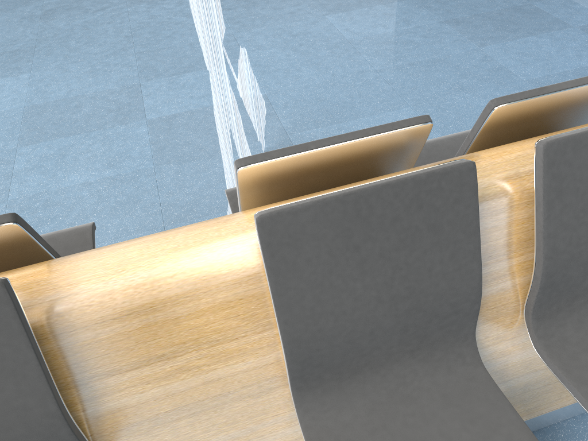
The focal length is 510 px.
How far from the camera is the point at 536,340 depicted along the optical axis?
133cm

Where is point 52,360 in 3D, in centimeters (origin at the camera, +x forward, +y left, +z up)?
(107, 51, -30)

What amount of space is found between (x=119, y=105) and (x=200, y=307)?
2.42m

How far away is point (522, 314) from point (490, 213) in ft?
1.10

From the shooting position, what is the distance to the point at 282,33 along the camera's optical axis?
12.4 ft

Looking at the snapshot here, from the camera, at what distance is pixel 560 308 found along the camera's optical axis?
1.34 m

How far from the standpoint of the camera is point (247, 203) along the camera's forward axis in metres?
1.30

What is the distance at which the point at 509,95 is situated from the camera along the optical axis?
4.15 ft

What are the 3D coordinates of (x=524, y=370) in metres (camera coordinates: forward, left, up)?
(1.44, -0.65, -0.43)

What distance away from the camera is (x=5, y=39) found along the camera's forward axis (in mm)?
4099

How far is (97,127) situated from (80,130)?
0.10 m

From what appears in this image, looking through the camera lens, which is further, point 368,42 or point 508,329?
point 368,42

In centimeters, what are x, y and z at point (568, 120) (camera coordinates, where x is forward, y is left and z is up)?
(144, -78, 28)

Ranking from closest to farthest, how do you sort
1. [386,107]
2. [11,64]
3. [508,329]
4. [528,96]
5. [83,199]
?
[528,96] → [508,329] → [83,199] → [386,107] → [11,64]

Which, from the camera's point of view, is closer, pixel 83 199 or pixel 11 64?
pixel 83 199

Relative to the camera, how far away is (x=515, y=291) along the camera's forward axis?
52.3 inches

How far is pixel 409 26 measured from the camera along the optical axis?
3.72 m

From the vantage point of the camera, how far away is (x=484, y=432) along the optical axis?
3.81 feet

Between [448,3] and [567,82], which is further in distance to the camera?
[448,3]

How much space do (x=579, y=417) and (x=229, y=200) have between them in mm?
1320

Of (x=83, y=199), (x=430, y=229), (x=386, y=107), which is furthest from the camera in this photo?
(x=386, y=107)

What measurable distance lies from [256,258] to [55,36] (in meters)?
3.81

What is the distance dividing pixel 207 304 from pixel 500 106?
33.5 inches
